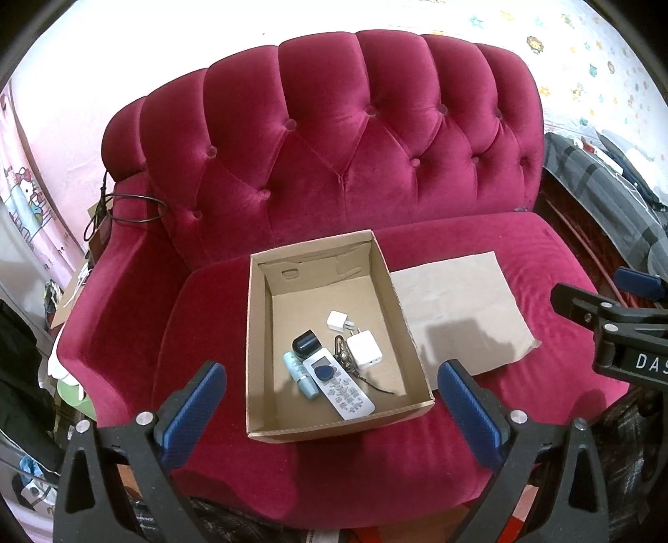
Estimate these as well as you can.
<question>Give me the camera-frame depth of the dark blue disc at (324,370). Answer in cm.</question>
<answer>38.0 cm.</answer>
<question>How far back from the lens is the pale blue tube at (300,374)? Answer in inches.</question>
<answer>15.0 in.</answer>
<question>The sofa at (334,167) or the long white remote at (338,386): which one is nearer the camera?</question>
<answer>The long white remote.</answer>
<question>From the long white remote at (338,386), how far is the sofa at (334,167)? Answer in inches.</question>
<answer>17.0 in.</answer>
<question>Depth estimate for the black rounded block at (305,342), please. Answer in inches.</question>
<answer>15.8 in.</answer>
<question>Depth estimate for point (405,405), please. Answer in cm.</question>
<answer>34.3 cm.</answer>
